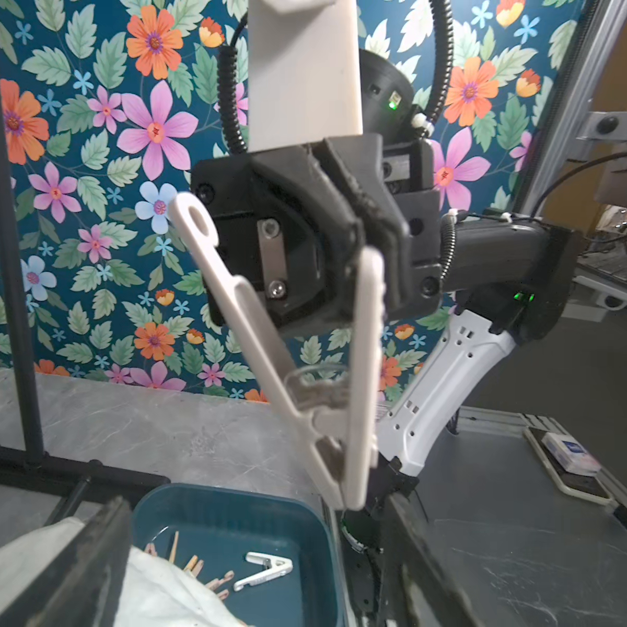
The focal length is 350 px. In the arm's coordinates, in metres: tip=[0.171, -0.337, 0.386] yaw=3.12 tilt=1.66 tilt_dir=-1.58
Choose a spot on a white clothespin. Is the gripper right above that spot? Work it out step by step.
White clothespin: pixel (277, 565)
Going straight down, the gripper lands at: (262, 514)
Gap right in the picture ≈ 0.062 m
Gap up in the picture ≈ 0.244 m, after correcting for the viewing angle (in raw pixels, the point is below the landing spot)
Picture right, in the arm's axes = (cos(yaw), sin(yaw)) = (cos(3.12), sin(3.12)) = (-1.000, 0.022)
Picture up, in the arm's axes = (-sin(yaw), cos(yaw)) = (-0.022, -1.000)
Move = gap right · picture right + gap up · picture up = 0.062 · (-1.000, 0.022) + 0.244 · (-0.022, -1.000) = (-0.067, -0.243) m
Goal = tip + move = (0.171, -0.337) + (-0.067, -0.243) = (0.104, -0.580) m
Distance to move = √((-0.067)² + (-0.243)²) = 0.252 m
Lined up (within 0.02 m)? 0.252 ≥ 0.02, so no
